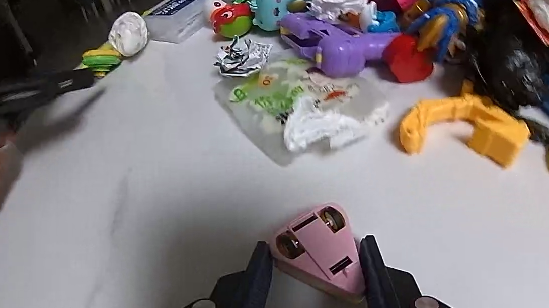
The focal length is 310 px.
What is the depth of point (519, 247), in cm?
11.8
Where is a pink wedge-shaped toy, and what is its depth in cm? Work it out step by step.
Location: (321, 246)
Edges: (301, 213), (330, 294)
Span in pixels = √((330 − 301)² + (294 − 213)²) = 86 px
Physical span ≈ 3.5 cm
Depth = focal length × physical span ÷ span in pixels = 310 × 3.5 ÷ 86 = 12.6 cm
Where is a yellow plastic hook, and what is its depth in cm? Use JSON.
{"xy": [499, 137], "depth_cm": 13.7}
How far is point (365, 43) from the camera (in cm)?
18.0
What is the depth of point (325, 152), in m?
0.16
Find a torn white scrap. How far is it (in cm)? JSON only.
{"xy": [329, 124], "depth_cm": 15.1}
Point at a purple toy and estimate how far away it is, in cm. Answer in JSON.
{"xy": [342, 47], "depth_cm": 16.9}
